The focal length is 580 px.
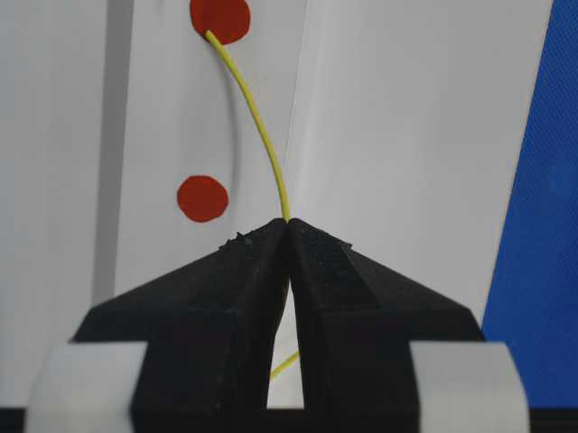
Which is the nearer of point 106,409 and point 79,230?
point 106,409

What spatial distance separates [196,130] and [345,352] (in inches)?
5.15

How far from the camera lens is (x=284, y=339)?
0.231 m

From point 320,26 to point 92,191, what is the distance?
10.4cm

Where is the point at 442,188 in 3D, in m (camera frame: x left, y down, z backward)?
(-0.062, -0.009, -0.219)

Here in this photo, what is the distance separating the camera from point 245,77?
0.183 meters

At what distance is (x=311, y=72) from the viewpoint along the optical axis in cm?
20.8

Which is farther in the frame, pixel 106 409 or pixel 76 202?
pixel 76 202

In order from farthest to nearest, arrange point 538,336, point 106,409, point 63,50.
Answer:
point 538,336
point 63,50
point 106,409

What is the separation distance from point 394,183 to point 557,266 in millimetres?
75

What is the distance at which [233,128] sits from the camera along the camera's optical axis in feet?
0.615

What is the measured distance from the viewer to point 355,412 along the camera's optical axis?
0.061 metres

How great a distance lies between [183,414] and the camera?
60mm

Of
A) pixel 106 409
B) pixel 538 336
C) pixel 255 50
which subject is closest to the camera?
pixel 106 409

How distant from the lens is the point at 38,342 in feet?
0.762

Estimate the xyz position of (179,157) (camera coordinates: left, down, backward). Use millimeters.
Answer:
(33, -18, -190)

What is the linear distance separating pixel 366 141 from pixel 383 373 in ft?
0.512

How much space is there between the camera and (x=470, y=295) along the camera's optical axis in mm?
228

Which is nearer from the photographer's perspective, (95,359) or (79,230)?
(95,359)

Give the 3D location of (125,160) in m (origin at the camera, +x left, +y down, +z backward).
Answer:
(0.051, -0.017, -0.191)

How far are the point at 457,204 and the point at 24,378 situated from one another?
0.617 feet

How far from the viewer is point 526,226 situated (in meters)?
0.223
